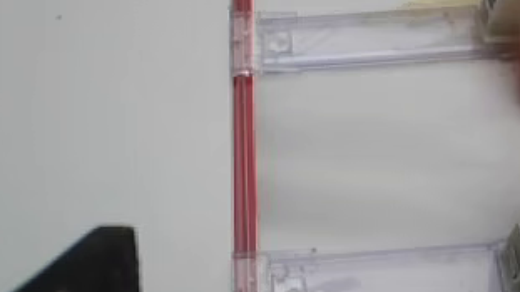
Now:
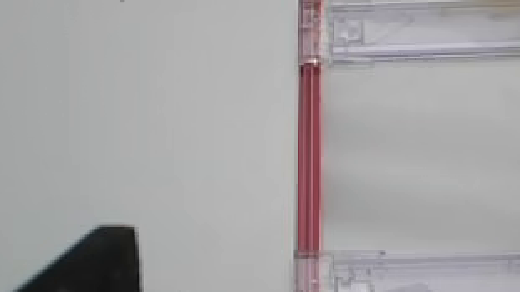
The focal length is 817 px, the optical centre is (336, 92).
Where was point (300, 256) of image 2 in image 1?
[238, 256]
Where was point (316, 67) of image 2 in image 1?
[248, 78]
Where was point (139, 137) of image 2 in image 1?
[82, 151]
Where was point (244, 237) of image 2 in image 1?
[186, 242]
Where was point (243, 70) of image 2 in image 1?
[178, 83]
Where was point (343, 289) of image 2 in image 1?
[279, 285]
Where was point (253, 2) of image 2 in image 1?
[185, 16]
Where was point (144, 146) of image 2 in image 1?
[87, 159]
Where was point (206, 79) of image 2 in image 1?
[144, 92]
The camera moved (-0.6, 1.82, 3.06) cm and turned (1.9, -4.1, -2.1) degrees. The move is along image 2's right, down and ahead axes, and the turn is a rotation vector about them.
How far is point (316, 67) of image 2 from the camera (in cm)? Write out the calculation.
Match in image 1: (248, 78)
Lens distortion: small
Corrected for the turn = (248, 78) rotated by (-1.9, 4.1, 2.1) degrees = (307, 103)
Shift in y = 103 − 67 = 36 px
Pixels from centre = 103 − 92 = 11 px
Depth = (focal length × move down − pixels from centre × move ahead) / shift = (817 × 1.82 − 11 × 3.06) / 36 = (1486.94 − 33.66) / 36 = 1453.28 / 36 = 40.4 cm
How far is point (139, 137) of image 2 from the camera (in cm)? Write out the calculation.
Match in image 1: (82, 151)
Lens distortion: small
Corrected for the turn = (82, 151) rotated by (-1.9, 4.1, 2.1) degrees = (142, 169)
Shift in y = 169 − 137 = 32 px
Pixels from centre = 169 − 92 = 77 px
Depth = (focal length × move down − pixels from centre × move ahead) / shift = (817 × 1.82 − 77 × 3.06) / 32 = (1486.94 − 235.62) / 32 = 1251.32 / 32 = 39.1 cm
